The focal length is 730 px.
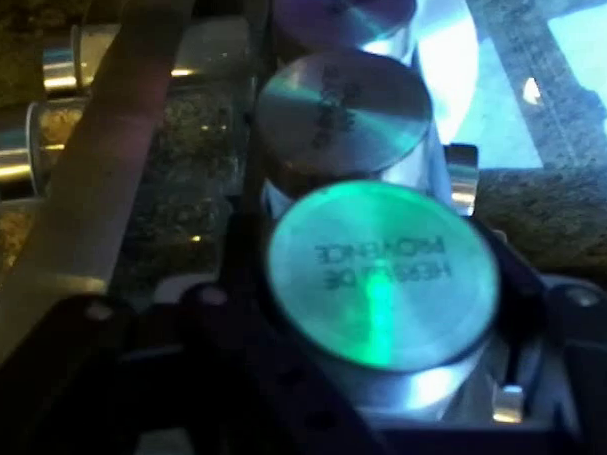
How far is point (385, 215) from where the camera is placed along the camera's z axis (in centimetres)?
15.4

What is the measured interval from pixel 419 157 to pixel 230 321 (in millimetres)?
87

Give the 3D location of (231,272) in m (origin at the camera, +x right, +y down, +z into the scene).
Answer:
(-0.014, 0.008, 0.137)

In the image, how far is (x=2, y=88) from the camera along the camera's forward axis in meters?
0.39

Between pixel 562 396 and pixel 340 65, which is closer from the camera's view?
pixel 562 396

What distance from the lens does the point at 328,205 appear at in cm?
15.5

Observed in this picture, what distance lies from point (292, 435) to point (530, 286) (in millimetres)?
67

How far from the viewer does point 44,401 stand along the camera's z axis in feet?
0.31

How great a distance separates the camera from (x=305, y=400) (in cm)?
9.3

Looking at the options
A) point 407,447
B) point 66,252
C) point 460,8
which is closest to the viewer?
point 407,447

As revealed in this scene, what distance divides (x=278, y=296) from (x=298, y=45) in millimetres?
102

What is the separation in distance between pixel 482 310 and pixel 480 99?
0.934 ft

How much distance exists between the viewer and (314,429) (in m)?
0.09

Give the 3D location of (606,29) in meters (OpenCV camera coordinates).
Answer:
(0.147, -0.098, 0.375)

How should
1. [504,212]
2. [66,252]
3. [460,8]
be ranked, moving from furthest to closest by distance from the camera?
[504,212], [460,8], [66,252]

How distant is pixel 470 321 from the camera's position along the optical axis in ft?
0.45

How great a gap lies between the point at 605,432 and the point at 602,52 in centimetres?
33.4

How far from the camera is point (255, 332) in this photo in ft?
0.36

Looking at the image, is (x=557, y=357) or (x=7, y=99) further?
(x=7, y=99)

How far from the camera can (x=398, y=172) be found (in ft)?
0.60

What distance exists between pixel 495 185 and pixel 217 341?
0.36m

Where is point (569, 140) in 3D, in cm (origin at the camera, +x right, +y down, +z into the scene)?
(14.5, -4.9, 42.3)

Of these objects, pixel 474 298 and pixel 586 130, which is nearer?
pixel 474 298
